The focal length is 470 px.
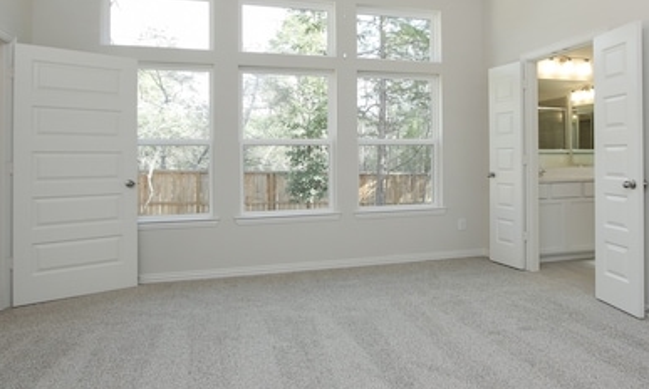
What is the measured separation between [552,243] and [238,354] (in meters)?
3.35

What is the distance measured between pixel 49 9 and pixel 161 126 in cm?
131

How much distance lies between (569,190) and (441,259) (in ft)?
4.95

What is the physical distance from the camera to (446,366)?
2.48 metres

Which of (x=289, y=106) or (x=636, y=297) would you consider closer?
(x=636, y=297)

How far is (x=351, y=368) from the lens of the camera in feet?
8.33

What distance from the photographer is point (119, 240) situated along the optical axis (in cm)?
428

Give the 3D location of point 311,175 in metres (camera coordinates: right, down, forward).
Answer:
(-0.11, -0.20, 4.78)

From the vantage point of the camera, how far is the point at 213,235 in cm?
457

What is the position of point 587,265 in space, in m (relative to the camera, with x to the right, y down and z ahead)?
(2.60, 0.70, 4.44)

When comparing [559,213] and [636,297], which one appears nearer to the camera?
[636,297]

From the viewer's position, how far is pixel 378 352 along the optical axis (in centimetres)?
271

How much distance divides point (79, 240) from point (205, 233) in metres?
0.96

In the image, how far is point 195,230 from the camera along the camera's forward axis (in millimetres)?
4532

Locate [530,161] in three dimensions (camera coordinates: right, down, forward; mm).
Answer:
(1942, -304, 4211)

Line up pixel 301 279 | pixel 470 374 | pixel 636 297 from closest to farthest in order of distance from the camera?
pixel 470 374
pixel 636 297
pixel 301 279

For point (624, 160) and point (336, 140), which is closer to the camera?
point (624, 160)

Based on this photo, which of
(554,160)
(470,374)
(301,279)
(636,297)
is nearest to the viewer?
(470,374)

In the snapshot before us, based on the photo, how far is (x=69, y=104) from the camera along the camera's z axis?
3983mm

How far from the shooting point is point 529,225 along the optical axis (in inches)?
169

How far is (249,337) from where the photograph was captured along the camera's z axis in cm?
304

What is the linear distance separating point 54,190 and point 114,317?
1174mm

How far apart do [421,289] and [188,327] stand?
177cm
